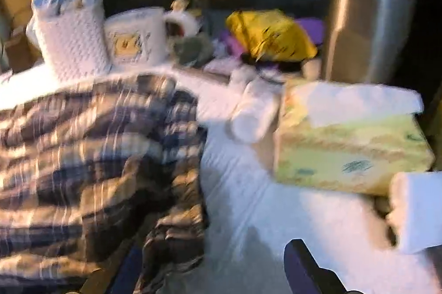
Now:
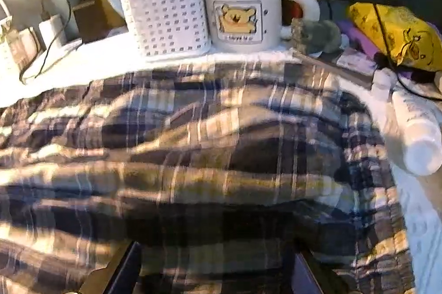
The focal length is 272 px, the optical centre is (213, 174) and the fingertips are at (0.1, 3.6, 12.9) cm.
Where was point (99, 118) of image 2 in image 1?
[18, 130]
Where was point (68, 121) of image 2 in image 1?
[0, 132]
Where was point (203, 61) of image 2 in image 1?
[88, 81]
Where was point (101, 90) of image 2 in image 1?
[22, 110]
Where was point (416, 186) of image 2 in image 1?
[247, 152]
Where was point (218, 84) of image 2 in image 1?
[90, 94]
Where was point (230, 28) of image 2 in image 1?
[122, 52]
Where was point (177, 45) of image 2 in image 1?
[82, 70]
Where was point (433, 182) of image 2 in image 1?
[266, 147]
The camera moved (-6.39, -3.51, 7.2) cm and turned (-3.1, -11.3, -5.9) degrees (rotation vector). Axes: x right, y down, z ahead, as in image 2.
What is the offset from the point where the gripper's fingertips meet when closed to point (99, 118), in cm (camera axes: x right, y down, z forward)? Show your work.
Same point in image 1: (18, 130)
Lens distortion: too large to triangulate
Depth by eye ~ 18.6 cm
Right of the camera ~ -8.5 cm
Down from the camera ~ -4.2 cm
From the fingertips = (right, down, depth) - fingertips = (-8.5, -4.2, 18.6) - (0.1, 3.6, 12.9) = (-8.6, -7.8, 5.7) cm
Between the fingers? no
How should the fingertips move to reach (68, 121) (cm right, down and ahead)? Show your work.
Same point in image 1: (0, 132)
Lens distortion: too large to triangulate
Depth by eye ~ 19.7 cm
Right of the camera ~ -12.0 cm
Down from the camera ~ -4.4 cm
From the fingertips = (right, down, depth) - fingertips = (-12.0, -4.4, 19.7) - (0.1, 3.6, 12.9) = (-12.1, -8.0, 6.8) cm
Between the fingers? no
